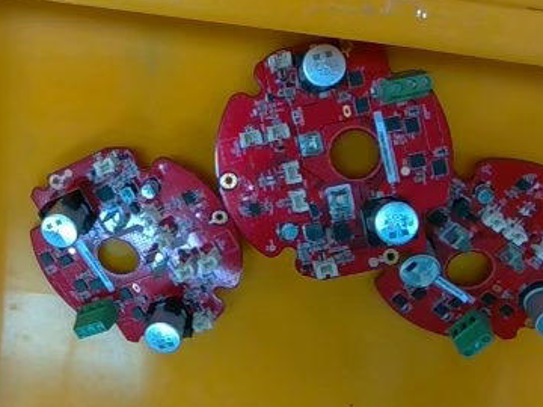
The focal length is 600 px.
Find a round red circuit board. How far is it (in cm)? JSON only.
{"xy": [522, 222], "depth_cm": 23.9}
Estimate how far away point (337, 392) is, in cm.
28.8
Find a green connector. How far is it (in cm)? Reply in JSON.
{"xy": [472, 332], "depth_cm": 25.8}
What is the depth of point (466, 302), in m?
0.262
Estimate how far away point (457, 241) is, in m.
0.248
